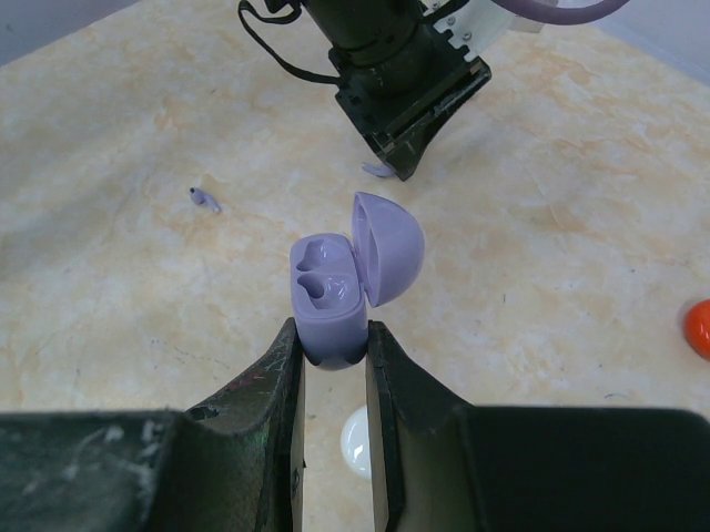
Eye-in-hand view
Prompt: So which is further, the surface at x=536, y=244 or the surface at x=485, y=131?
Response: The surface at x=485, y=131

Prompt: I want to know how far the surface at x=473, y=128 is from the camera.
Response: Approx. 43.1 centimeters

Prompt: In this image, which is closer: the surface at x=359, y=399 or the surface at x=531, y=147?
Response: The surface at x=359, y=399

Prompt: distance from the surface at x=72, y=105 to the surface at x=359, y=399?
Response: Approx. 44.2 centimeters

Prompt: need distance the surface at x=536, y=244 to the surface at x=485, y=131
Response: Approx. 13.3 centimeters

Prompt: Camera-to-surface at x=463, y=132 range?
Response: Approx. 42.9 centimeters

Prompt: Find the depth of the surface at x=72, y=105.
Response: Approx. 46.9 centimeters

